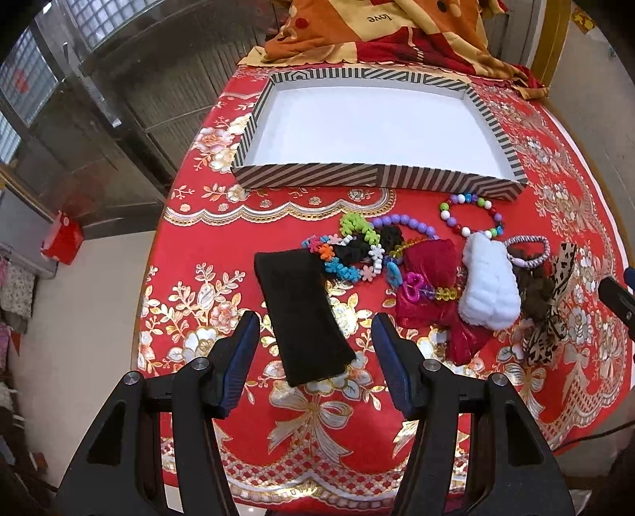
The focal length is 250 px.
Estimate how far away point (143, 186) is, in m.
1.035
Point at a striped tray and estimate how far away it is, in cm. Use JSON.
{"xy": [310, 181], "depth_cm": 24.0}
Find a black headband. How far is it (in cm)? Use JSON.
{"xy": [306, 314], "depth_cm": 17.1}
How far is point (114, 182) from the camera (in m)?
0.977
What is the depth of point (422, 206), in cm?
22.7
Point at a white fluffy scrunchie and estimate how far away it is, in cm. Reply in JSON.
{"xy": [488, 286], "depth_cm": 14.6}
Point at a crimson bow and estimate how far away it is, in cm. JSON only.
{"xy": [431, 278], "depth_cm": 17.6}
